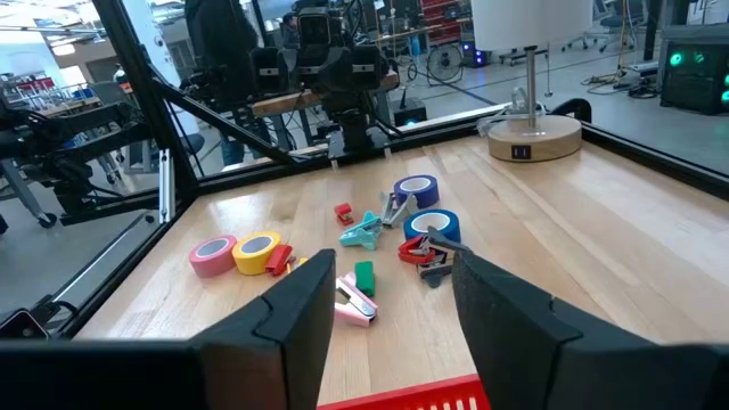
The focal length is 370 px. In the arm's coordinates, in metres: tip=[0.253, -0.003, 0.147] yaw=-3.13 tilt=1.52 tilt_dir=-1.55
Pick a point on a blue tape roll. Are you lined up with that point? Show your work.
Blue tape roll: pixel (436, 218)
Going straight down, the gripper lands: below the image
Error right in the image ≈ 0.044 m
Error up in the image ≈ 0.274 m
Image right, in the arm's axes = (cos(yaw), sin(yaw)) = (cos(-3.13), sin(-3.13)) = (-1.000, -0.012)
Image up, in the arm's axes = (-sin(yaw), cos(yaw)) = (0.012, -1.000)
Move = error right × image right + error up × image up = 0.044 × (-1.000, -0.012) + 0.274 × (0.012, -1.000) = (-0.041, -0.275) m
Target = tip + move = (0.253, -0.003) + (-0.041, -0.275) = (0.212, -0.278) m
Length of the move = √((-0.041)² + (-0.275)²) = 0.278 m
Lined up (within 0.02 m)? 0.278 ≥ 0.02, so no
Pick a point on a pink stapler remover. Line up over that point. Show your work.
Pink stapler remover: pixel (355, 312)
Going straight down, the gripper lands: below the image
Error right in the image ≈ -0.050 m
Error up in the image ≈ 0.168 m
Image right, in the arm's axes = (cos(yaw), sin(yaw)) = (cos(-3.13), sin(-3.13)) = (-1.000, -0.012)
Image up, in the arm's axes = (-sin(yaw), cos(yaw)) = (0.012, -1.000)
Move = error right × image right + error up × image up = -0.050 × (-1.000, -0.012) + 0.168 × (0.012, -1.000) = (0.052, -0.167) m
Target = tip + move = (0.253, -0.003) + (0.052, -0.167) = (0.305, -0.170) m
Length of the move = √(0.052² + (-0.167)²) = 0.175 m
Already lined up (within 0.02 m)? 0.175 ≥ 0.02, so no
